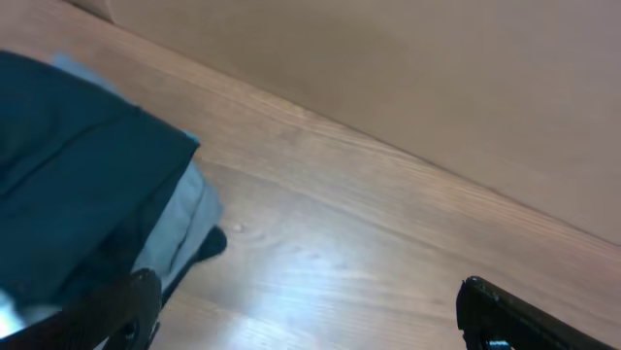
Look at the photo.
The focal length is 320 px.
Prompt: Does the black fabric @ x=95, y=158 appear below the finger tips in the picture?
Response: No

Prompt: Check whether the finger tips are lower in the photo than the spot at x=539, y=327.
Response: No

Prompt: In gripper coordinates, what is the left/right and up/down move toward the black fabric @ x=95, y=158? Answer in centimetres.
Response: Left by 23.7 cm; down by 6.2 cm

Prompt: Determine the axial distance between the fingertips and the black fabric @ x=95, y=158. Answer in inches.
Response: 9.6 in

